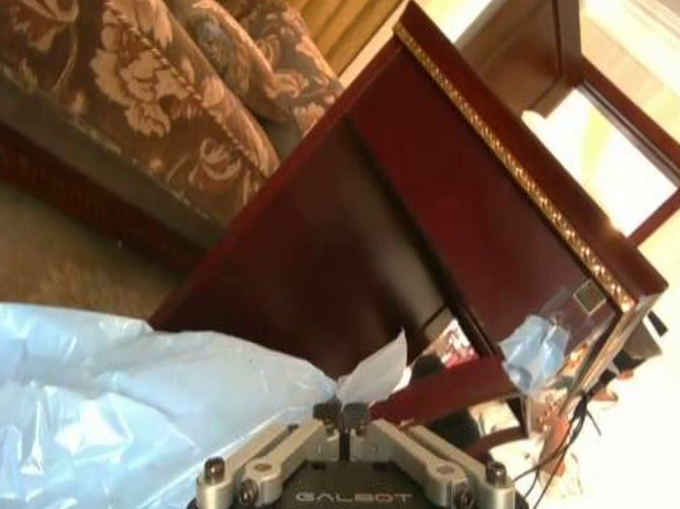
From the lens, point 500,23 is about 238.2 cm away.
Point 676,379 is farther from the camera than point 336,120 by 165.2 cm.
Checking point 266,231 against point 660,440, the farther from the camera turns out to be point 660,440.
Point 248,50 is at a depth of 118.1 cm.
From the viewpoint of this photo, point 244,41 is 117.2 cm away.
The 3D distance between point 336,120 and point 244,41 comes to 59.6 cm.
